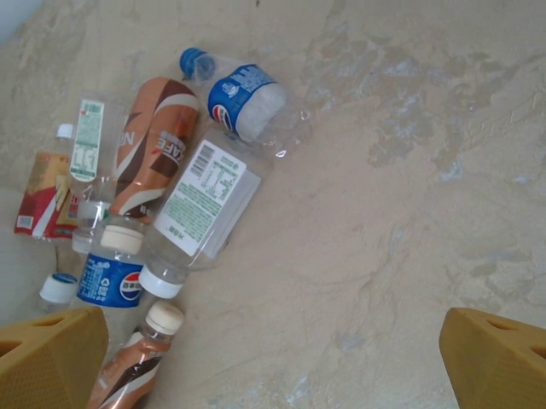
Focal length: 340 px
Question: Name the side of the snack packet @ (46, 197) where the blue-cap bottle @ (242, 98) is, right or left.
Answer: right

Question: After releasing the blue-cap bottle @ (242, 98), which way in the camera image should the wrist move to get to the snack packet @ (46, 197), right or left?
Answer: left

